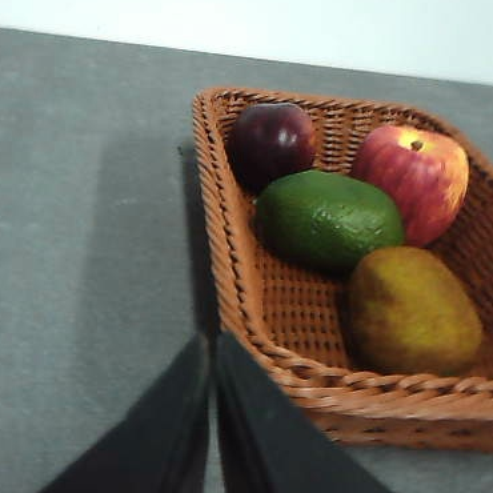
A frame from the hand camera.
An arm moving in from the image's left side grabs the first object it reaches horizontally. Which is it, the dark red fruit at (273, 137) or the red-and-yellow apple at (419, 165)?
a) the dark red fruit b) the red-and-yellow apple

a

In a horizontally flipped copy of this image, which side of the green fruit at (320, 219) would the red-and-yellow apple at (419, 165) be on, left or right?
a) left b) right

a

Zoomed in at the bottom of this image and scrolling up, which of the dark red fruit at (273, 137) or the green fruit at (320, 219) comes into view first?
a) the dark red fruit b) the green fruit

b

